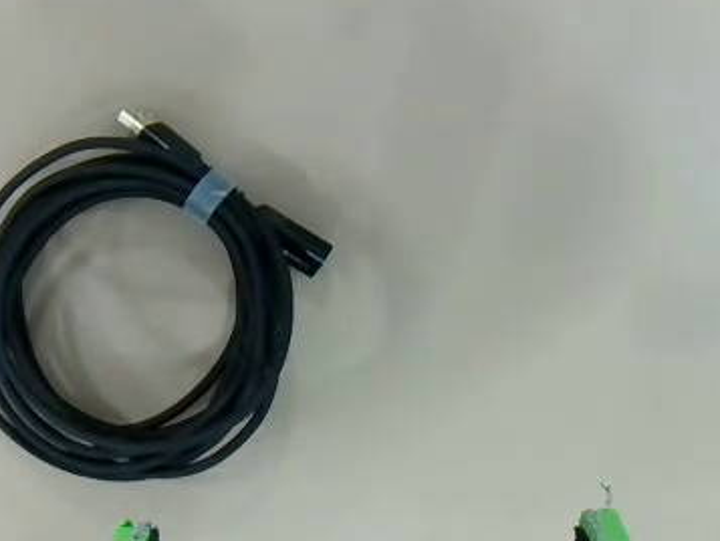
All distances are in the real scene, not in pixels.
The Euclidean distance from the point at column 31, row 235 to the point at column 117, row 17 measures 9.5 centimeters.
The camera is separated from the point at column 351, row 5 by 28.9 centimeters.
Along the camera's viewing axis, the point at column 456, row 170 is 29.5 centimeters out.
